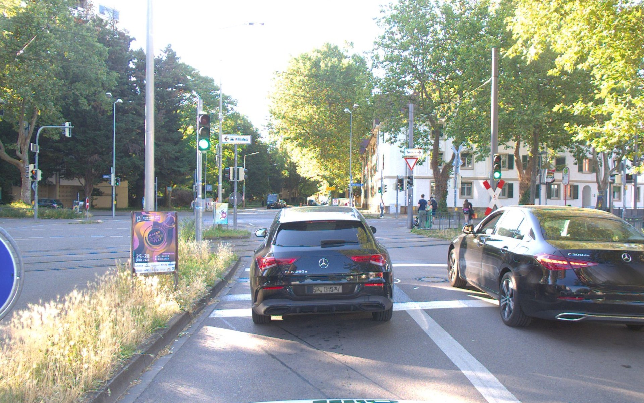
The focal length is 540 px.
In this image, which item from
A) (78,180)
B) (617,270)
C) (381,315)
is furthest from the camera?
(78,180)

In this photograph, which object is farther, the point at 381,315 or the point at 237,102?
the point at 237,102

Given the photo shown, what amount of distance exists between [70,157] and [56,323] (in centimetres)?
6668

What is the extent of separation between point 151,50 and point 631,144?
13.2m

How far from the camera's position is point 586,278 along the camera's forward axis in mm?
5646

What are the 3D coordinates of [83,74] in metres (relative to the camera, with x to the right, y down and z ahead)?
(-19.12, -9.26, 42.40)

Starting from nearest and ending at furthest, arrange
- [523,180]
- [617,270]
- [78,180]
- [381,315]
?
[617,270] < [381,315] < [523,180] < [78,180]

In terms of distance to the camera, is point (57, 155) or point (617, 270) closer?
point (617, 270)

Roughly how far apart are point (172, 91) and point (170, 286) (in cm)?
5368

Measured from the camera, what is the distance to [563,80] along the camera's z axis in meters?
33.9

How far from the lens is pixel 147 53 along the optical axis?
7.90m

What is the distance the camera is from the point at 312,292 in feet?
19.2

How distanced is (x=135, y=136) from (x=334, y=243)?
5352 centimetres

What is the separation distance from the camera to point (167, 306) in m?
6.60

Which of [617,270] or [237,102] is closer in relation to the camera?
[617,270]

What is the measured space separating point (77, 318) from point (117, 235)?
17.5m

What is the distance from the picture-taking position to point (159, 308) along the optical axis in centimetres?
630

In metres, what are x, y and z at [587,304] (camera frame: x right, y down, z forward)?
(2.67, 1.04, 5.55)

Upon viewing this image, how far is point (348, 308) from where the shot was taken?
5.83 meters

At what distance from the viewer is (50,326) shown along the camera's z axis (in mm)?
4680

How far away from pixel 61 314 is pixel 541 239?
5254 mm

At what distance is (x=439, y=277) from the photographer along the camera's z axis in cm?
1043

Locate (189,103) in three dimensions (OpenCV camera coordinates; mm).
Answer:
(-15835, -10347, 62162)
